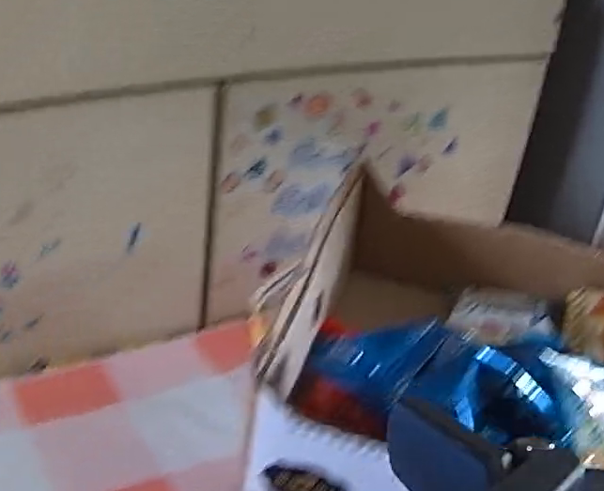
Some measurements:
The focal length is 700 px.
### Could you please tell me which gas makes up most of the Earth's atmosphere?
Nitrogen gas

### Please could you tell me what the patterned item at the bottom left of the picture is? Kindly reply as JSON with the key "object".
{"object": "checked tablecloth"}

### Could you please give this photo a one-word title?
Snacks

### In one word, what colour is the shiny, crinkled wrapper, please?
Blue

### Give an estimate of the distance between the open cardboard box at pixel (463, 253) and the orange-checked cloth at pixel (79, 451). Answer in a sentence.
The actual distance between the open cardboard box at pixel (463, 253) and the orange-checked cloth at pixel (79, 451) is close to 255mm.

